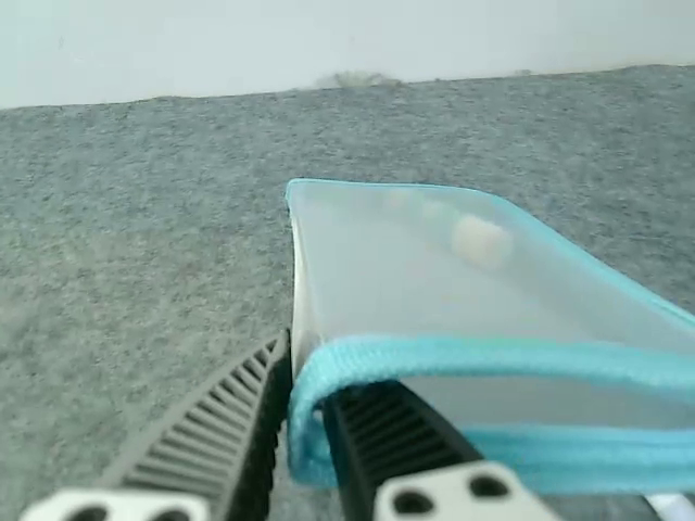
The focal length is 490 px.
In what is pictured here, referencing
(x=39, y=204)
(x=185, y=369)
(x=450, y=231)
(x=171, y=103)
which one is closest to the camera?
(x=185, y=369)

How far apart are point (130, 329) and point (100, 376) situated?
0.090ft

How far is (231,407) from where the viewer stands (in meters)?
0.100

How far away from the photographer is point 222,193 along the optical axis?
1.056 feet

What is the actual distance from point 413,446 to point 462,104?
358mm

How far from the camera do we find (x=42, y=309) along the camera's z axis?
0.832 ft

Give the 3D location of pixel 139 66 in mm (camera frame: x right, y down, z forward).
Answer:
(-166, -157, 396)

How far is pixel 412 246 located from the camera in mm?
238

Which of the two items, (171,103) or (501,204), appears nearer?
(501,204)

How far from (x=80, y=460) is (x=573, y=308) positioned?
0.219m

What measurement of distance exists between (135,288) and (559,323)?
8.35 inches

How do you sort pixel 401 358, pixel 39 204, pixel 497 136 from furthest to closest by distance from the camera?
pixel 497 136 → pixel 39 204 → pixel 401 358

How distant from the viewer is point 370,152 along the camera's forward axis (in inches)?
13.94

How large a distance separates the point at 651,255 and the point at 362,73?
0.868 ft

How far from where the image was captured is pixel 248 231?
0.967ft

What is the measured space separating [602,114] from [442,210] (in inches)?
7.98

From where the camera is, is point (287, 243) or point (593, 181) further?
point (593, 181)

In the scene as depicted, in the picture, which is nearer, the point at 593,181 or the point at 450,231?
the point at 450,231

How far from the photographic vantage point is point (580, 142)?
359 mm

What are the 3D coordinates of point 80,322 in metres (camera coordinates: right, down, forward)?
(-0.134, 0.031, 0.247)

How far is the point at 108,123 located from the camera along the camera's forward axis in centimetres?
38.9

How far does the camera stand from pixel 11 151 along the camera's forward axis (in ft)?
1.189

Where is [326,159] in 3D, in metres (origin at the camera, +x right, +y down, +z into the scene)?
(-0.014, -0.073, 0.348)
